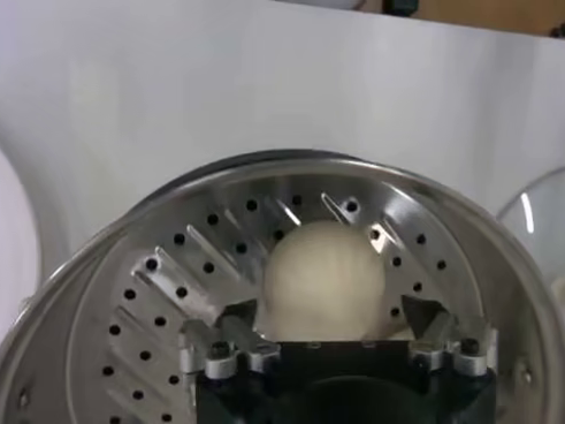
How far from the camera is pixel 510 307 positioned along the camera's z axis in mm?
229

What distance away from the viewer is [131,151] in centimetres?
36.3

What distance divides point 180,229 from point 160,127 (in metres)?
0.166

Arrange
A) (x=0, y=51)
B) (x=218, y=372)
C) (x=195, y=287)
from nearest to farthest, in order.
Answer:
(x=218, y=372) → (x=195, y=287) → (x=0, y=51)

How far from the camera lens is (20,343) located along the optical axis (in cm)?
16.3

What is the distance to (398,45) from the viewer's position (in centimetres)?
37.6

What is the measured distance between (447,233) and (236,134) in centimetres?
21.7

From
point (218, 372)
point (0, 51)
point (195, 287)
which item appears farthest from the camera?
point (0, 51)

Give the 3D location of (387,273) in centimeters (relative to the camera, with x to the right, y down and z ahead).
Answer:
(7.2, 4.2, 25.3)

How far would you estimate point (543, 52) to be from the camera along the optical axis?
15.53 inches

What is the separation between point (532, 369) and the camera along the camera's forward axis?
21.7 centimetres

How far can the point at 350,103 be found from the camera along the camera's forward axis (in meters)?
0.378

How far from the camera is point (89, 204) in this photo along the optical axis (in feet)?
1.204

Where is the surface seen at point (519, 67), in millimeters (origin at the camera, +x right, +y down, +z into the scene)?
(259, -158, 393)

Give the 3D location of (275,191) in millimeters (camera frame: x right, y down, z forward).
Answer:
(-4, -12, 233)

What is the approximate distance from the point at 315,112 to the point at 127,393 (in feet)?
0.928

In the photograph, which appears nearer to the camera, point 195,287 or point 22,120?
point 195,287

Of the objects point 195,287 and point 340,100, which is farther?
point 340,100

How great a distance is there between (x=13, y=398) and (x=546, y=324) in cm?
26.8

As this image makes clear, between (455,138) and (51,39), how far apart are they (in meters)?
0.393

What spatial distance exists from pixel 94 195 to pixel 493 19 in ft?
3.994

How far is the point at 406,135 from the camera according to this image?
0.390 meters

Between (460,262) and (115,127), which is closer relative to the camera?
(460,262)
